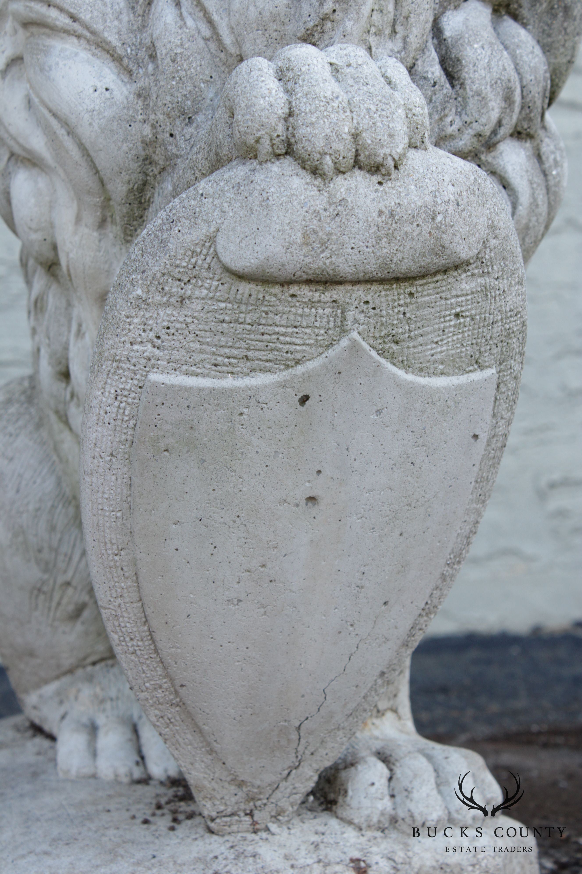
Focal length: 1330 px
Prompt: Is the carved stone shield located at <291, 454> more than 15 centimeters in width?
(A) Yes (B) No
Response: A

Prompt: Quick one: depth of the carved stone shield located at <291, 454>?
(A) 80.7 centimeters (B) 52.3 centimeters
Response: A

Prompt: How long is the carved stone shield located at <291, 454>, measured along its longest visible side?
(A) 191.8 centimeters (B) 41.0 centimeters (C) 414.8 centimeters (D) 88.7 centimeters
Response: B

